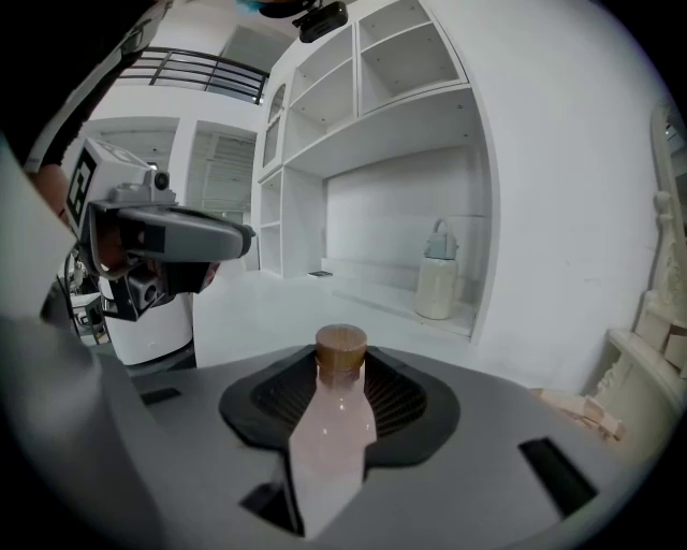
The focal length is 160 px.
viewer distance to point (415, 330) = 12 in
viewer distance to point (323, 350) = 4 in
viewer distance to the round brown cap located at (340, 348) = 4 in
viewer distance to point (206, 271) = 5 in
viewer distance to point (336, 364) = 4 in
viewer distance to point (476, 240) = 16 in
